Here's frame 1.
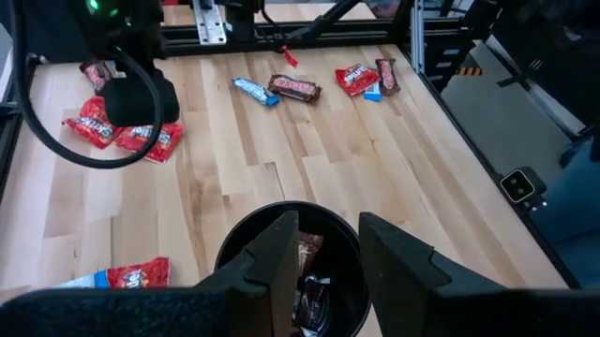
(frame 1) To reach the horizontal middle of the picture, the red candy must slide right.
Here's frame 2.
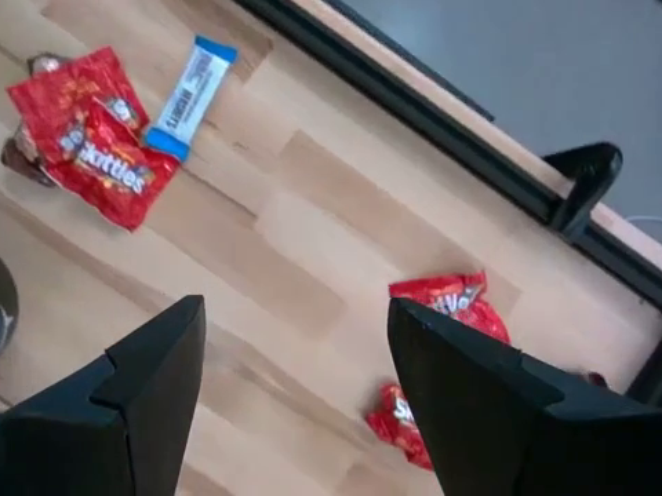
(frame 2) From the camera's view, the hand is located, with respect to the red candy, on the right.
